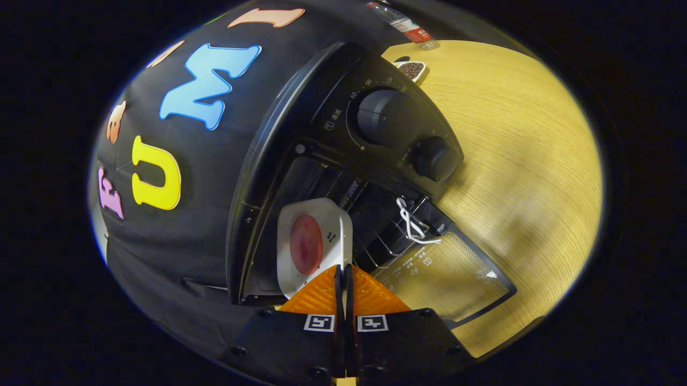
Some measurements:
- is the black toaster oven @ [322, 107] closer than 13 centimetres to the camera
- Yes.
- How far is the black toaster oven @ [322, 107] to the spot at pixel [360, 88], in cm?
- Close to 2.4 centimetres.
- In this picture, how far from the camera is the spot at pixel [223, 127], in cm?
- About 39.4 centimetres from the camera.
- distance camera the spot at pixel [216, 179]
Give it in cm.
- Somewhere near 45.9 centimetres.
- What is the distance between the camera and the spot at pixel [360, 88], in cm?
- That's 7.5 centimetres.
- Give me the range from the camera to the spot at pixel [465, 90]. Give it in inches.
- That's 7.1 inches.
